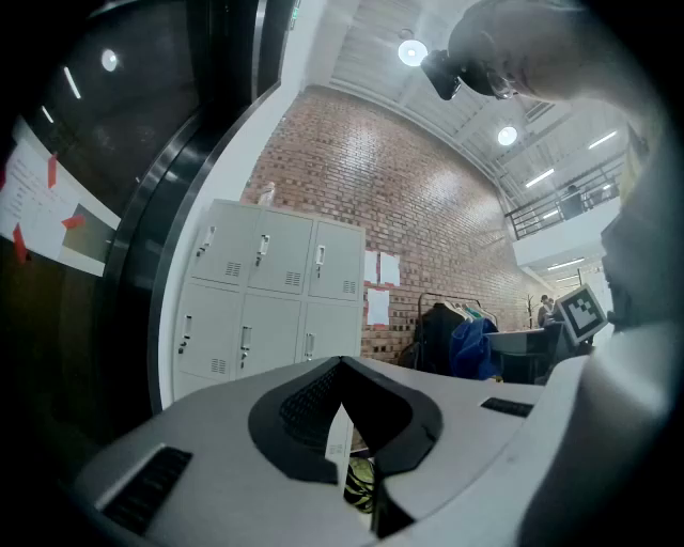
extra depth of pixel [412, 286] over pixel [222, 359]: 90 centimetres
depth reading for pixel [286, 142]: 144 centimetres
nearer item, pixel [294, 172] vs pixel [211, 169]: Pixel [211, 169]
